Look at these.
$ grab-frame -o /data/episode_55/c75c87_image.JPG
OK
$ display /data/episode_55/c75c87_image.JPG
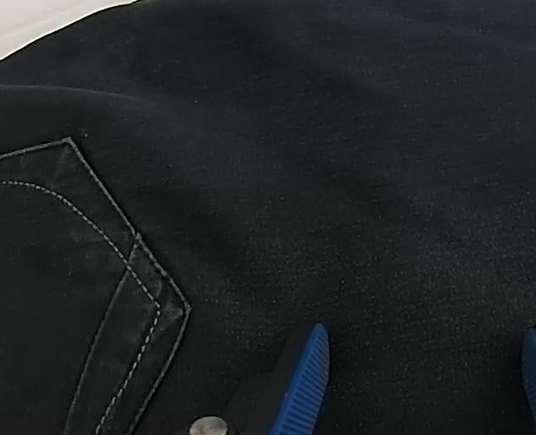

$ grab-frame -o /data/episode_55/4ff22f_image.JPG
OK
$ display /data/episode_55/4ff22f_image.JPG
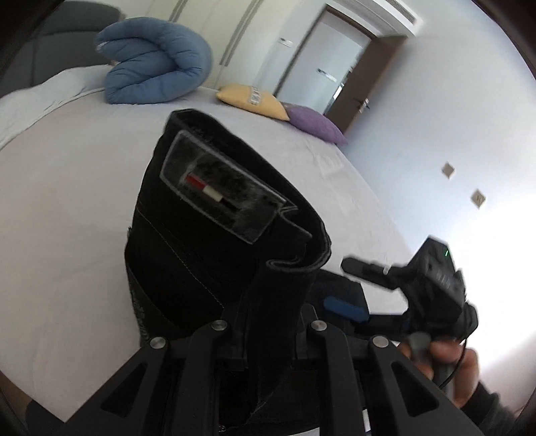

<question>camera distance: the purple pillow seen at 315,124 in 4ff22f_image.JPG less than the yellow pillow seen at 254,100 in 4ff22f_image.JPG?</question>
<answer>No.</answer>
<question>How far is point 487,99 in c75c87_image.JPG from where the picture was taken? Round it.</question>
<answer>The camera is 13 cm from point 487,99 in c75c87_image.JPG.</answer>
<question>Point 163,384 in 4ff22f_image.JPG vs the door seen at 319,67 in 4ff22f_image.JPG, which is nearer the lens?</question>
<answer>Should be point 163,384 in 4ff22f_image.JPG.</answer>
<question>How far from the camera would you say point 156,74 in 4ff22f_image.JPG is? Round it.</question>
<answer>Close to 57 cm.</answer>
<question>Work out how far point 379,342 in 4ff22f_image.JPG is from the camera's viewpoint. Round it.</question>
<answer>Maybe 6 cm.</answer>
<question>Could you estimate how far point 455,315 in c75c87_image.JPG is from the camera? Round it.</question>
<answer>Approximately 11 cm.</answer>
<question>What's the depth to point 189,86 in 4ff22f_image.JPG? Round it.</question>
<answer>65 cm or so.</answer>
